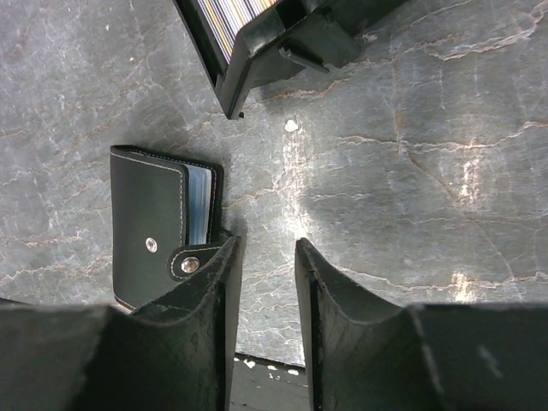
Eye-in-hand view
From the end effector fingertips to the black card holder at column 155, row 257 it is 0.086 m.
